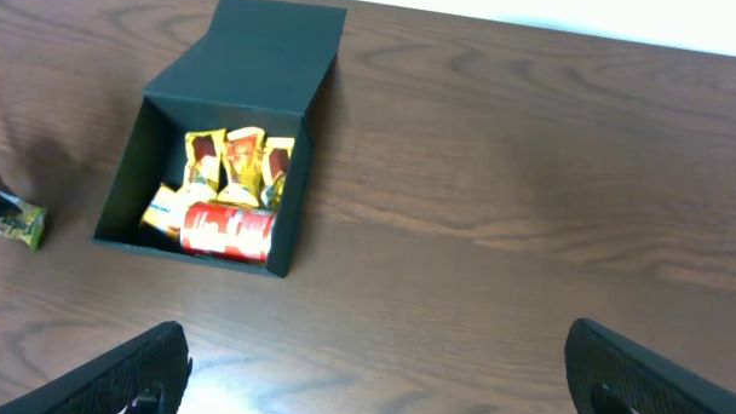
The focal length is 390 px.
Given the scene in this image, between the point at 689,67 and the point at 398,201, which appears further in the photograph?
the point at 689,67

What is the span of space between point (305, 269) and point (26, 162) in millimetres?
413

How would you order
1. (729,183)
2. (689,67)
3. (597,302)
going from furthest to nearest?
(689,67)
(729,183)
(597,302)

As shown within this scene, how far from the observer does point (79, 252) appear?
49.2cm

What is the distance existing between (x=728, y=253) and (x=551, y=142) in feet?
0.824

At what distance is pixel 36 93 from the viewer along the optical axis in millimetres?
563

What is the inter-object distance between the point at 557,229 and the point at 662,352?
0.179m

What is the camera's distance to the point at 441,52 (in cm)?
57.5

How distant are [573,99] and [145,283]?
0.616 m

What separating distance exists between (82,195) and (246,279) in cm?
25.2

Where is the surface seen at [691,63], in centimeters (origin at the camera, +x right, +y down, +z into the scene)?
(47.3, -20.9, 56.5)

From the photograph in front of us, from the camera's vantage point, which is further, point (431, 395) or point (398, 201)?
point (398, 201)

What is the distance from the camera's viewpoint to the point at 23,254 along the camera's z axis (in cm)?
49.1

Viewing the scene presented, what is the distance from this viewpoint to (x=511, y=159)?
1.714 feet

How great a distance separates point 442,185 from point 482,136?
0.304 feet

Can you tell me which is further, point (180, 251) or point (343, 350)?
point (180, 251)

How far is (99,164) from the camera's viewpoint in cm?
52.8

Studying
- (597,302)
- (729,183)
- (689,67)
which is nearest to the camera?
(597,302)

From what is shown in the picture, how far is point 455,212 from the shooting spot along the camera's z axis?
50.1 cm

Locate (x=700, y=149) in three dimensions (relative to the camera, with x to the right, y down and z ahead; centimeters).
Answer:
(45.0, -7.8, 52.3)

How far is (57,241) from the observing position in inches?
19.54

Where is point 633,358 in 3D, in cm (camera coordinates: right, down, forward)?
(4.9, 2.8, 7.1)

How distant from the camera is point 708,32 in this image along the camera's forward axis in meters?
0.543
